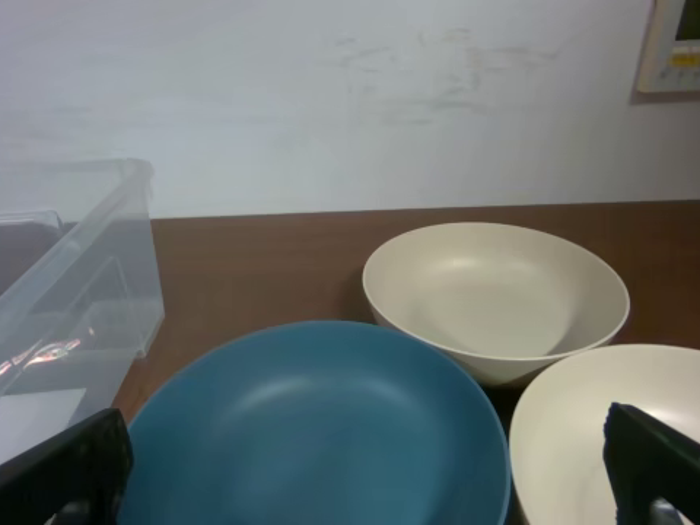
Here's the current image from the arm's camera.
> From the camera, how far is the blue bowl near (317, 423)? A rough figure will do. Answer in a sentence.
I'd estimate 314mm.
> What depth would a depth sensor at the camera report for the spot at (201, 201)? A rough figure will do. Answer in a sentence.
Its depth is about 623mm.
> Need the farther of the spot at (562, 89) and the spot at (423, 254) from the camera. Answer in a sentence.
That would be the spot at (562, 89).
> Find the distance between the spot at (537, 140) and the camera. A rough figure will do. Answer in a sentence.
That's 579mm.
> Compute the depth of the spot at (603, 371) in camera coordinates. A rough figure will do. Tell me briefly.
Roughly 298mm from the viewpoint.
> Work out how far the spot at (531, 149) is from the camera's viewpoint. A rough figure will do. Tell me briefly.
Depth: 585mm.
